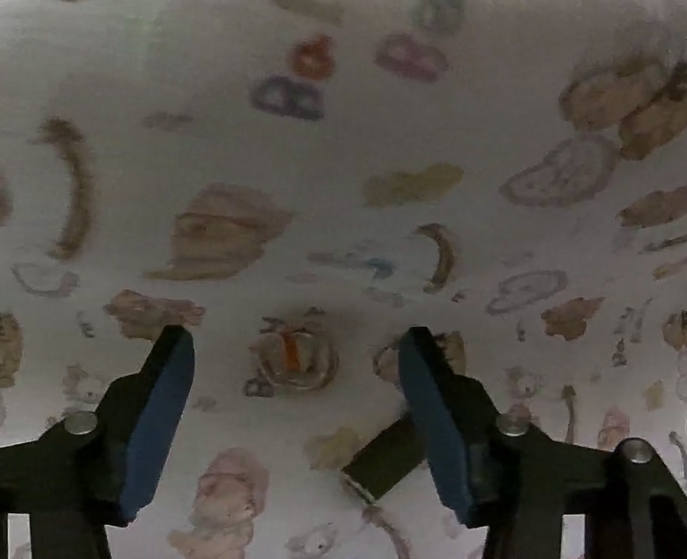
In this photo, of the surface at (483, 22) and the small crumpled wrapper near (295, 362), the more distant one is the small crumpled wrapper near (295, 362).
The bear-print bedsheet near (223, 57) sits 5.3 centimeters from the camera.
The photo places the surface at (551, 335) at a depth of 18.4 centimeters.
The z-distance from the camera to the surface at (547, 67) is 5.6 centimeters.
A straight line from the small crumpled wrapper near (295, 362) to the surface at (551, 335) would be 11.0 centimeters long.
From the lens, the surface at (193, 410) is about 14.7 centimeters away.
